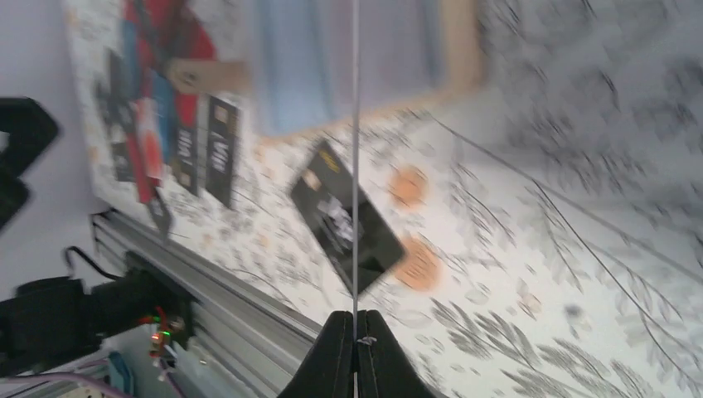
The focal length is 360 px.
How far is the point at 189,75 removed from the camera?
9.38 inches

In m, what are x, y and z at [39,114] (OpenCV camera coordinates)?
(-0.111, -0.031, 0.124)

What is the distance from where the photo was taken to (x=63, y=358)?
0.34m

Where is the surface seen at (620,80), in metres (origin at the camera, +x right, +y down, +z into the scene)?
(0.086, -0.039, 0.114)

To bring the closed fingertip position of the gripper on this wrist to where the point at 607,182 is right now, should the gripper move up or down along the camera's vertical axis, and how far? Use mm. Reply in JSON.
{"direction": "up", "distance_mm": 41}

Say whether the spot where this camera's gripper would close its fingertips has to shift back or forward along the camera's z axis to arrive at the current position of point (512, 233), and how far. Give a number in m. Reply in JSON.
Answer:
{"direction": "forward", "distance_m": 0.049}

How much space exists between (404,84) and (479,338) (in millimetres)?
123

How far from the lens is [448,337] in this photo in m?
0.17

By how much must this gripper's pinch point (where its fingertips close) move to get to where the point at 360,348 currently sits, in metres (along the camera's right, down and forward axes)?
(0.000, -0.004, -0.022)

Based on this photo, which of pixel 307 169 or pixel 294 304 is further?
pixel 294 304

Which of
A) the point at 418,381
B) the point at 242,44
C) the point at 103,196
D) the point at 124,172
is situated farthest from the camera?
the point at 103,196

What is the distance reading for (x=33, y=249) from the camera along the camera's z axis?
1.949 feet

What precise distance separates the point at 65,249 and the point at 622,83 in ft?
2.62

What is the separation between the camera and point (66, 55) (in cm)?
57.9

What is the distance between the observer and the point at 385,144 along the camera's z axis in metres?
0.18

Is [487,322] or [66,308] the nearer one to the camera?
[487,322]

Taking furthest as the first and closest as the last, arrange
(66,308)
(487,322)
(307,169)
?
(66,308) > (307,169) > (487,322)

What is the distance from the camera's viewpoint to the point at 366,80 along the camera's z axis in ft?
0.59

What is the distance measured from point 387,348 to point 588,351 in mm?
108

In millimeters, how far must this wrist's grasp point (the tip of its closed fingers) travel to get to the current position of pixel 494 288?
84

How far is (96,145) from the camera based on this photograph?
0.55m

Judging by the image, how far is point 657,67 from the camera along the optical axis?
10.7 cm

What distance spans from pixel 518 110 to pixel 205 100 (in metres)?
0.25

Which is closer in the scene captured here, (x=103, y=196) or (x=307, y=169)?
(x=307, y=169)

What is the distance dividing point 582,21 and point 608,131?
0.04m

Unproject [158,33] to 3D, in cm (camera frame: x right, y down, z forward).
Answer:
(-18.5, -16.1, 33.6)

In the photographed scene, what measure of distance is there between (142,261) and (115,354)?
0.998 feet
